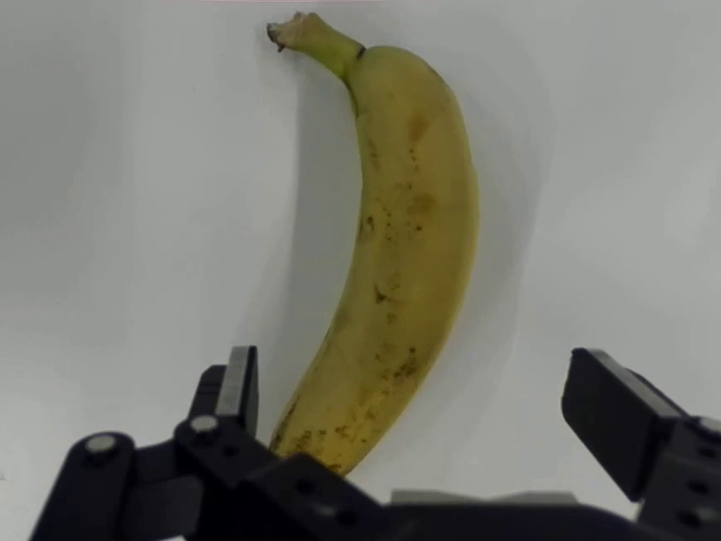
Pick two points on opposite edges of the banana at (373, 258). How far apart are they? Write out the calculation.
True size ≈ 13.2 cm
Edges: (372, 47), (375, 443)
Size in pixels = sqrt((375 - 372)^2 + (443 - 47)^2) = 396 px
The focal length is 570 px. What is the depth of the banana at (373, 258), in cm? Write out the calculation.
Depth = focal length * true size / size in pixels = 570 * 13.2 / 396 = 19.0 cm
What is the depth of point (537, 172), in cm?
20.0
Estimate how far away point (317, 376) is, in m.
0.201
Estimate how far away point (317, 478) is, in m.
0.092
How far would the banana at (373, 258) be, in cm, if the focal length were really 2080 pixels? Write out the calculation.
Depth = focal length * true size / size in pixels = 2080 * 13.2 / 396 = 69.3 cm
